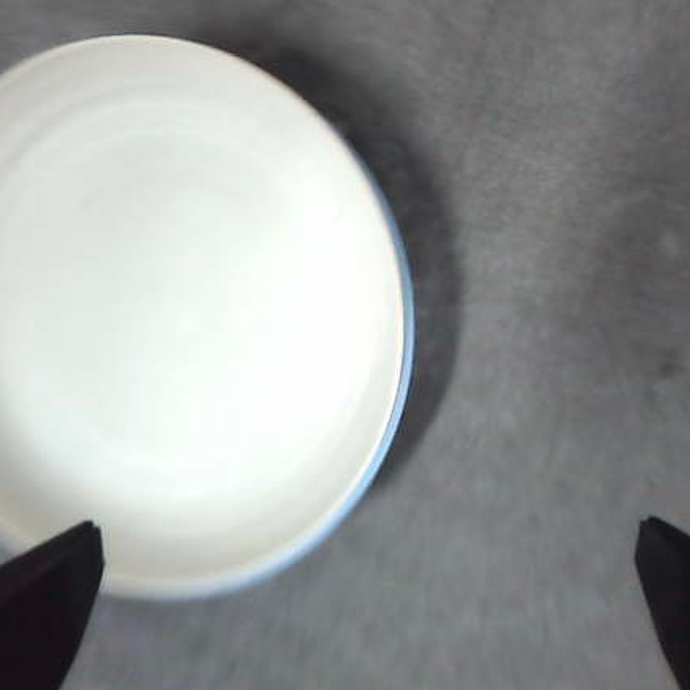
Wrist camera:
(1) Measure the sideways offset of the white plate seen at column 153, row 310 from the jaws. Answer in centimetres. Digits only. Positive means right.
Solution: -8.6
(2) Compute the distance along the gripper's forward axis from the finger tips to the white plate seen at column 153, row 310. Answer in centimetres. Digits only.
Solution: 17.3
